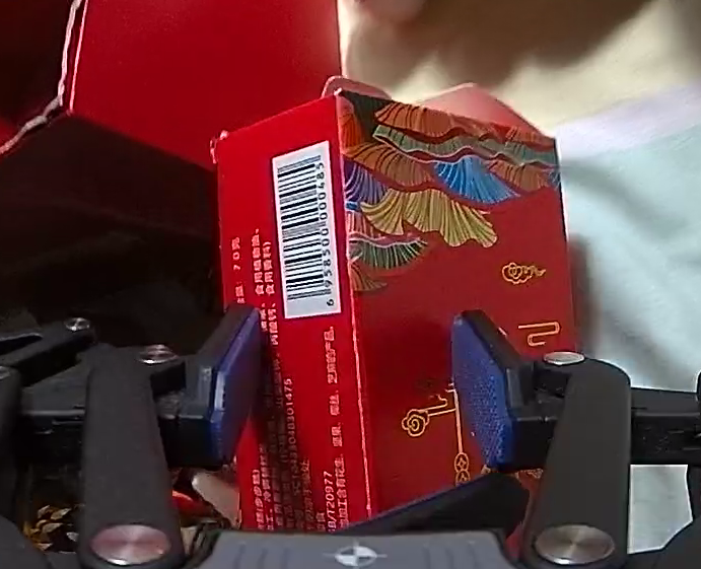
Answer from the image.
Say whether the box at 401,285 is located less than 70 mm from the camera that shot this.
no

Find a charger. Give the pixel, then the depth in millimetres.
not in the image

